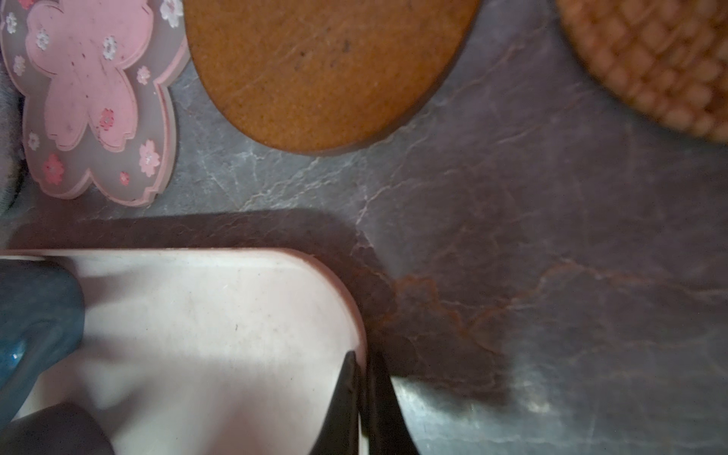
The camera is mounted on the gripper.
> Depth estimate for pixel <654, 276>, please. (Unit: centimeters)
7.2 centimeters
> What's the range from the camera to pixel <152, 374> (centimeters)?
13.4 centimeters
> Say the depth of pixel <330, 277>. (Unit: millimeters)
98 millimeters
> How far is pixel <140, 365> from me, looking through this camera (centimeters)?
13.7 centimeters
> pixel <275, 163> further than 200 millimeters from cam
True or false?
False
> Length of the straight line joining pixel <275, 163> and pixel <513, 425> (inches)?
4.9 inches
